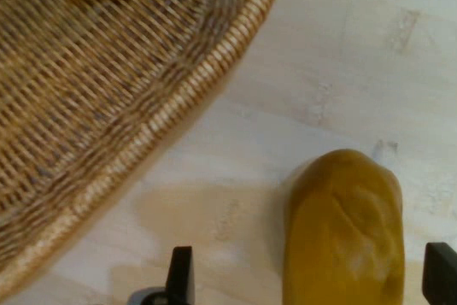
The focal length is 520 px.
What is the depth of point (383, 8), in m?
0.27
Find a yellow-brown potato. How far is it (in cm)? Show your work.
Pixel: (344, 243)
Opposite edges: (284, 246), (403, 246)
Span in the image = 403 - 284 = 119 px
Real span ≈ 4.7 cm
Distance from the camera = focal length × real span / span in the image = 520 × 4.7 / 119 = 20.5 cm
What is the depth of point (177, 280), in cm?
14.9
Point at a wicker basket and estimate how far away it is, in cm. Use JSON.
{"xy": [65, 120], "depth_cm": 28.3}
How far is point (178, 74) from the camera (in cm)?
27.0
